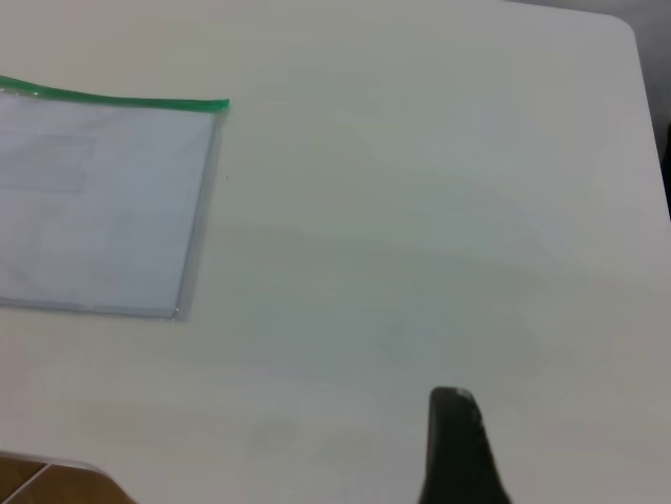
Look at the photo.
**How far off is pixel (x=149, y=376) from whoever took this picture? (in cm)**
Close to 45.9 centimeters.

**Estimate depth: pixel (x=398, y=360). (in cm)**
About 47.5 centimeters.

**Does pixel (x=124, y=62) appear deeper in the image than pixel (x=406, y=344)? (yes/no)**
Yes.

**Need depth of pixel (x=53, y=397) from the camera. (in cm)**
It's about 44.7 centimeters away.

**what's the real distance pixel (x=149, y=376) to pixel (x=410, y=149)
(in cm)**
Around 29.8 centimeters, point to point.

